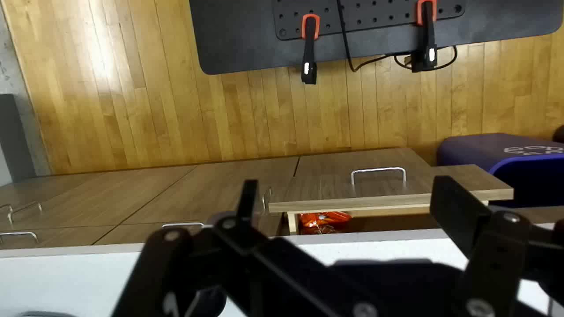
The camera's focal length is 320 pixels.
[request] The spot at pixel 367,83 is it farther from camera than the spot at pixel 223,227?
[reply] Yes.
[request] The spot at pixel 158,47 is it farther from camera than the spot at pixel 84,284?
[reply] Yes.
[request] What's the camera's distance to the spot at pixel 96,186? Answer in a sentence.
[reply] In this image, the depth of the spot at pixel 96,186 is roughly 1.27m.
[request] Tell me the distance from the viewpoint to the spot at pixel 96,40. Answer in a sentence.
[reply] The distance between the camera and the spot at pixel 96,40 comes out to 1.44m.
